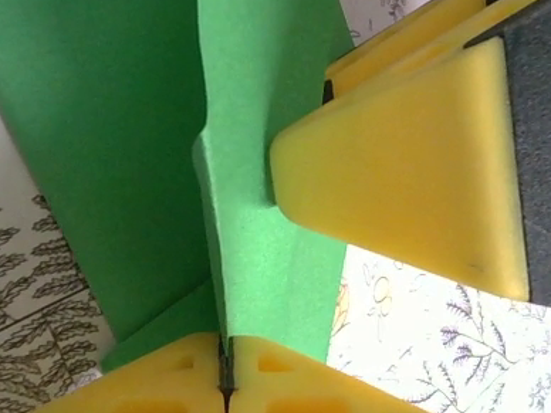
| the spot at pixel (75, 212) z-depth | 0.093 metres |
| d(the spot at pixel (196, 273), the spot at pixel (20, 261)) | 0.036 metres |
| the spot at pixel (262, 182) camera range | 0.097 metres |
